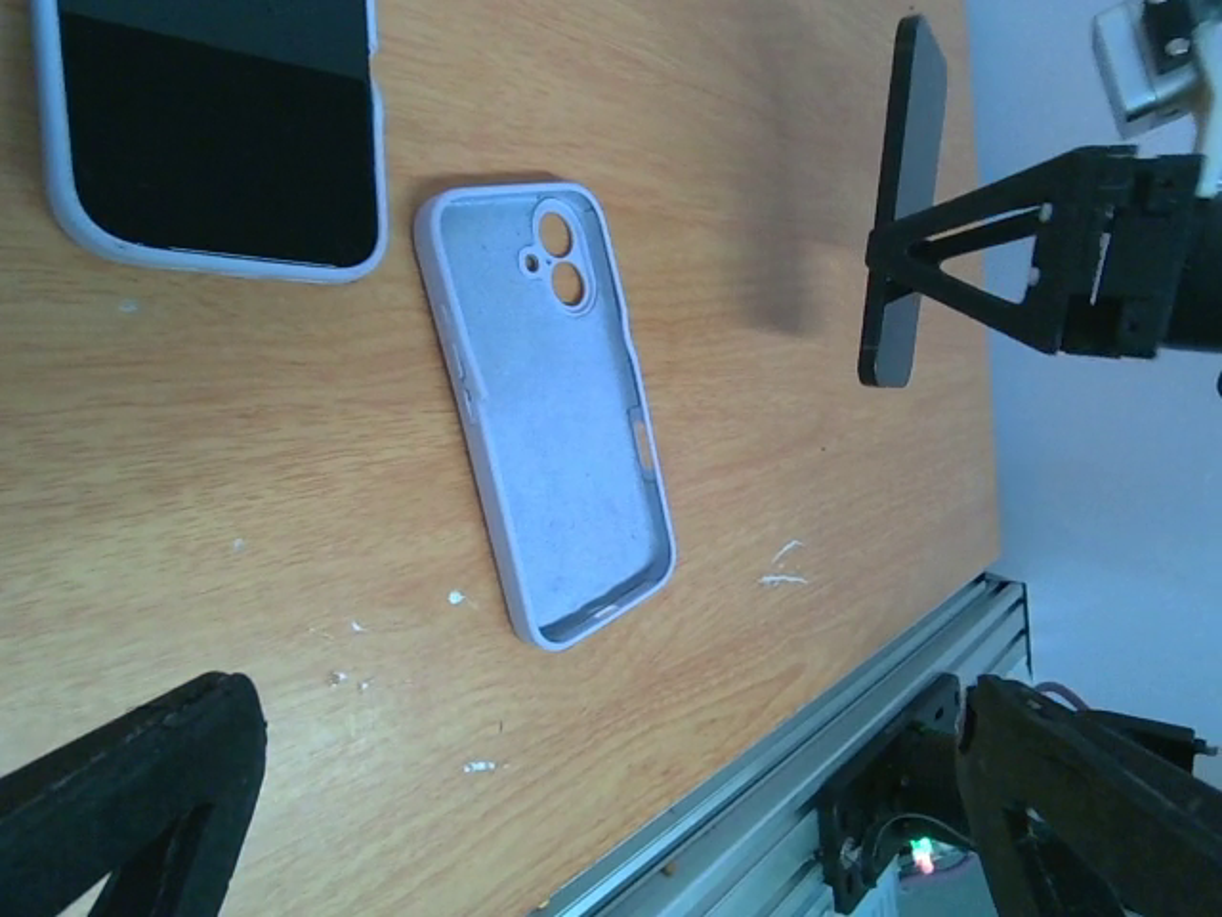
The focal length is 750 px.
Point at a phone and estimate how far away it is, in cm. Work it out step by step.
Location: (214, 128)
Edge pixels: (44, 141), (382, 141)
Span in pixels = 382 − 44 = 338 px
Physical span ≈ 7.7 cm
Distance = focal length × physical span ÷ span in pixels = 750 × 7.7 ÷ 338 = 17.1 cm
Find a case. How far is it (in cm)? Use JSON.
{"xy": [545, 373], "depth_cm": 25.7}
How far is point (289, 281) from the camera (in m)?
0.20
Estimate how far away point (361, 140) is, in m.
0.20
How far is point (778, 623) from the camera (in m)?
0.37
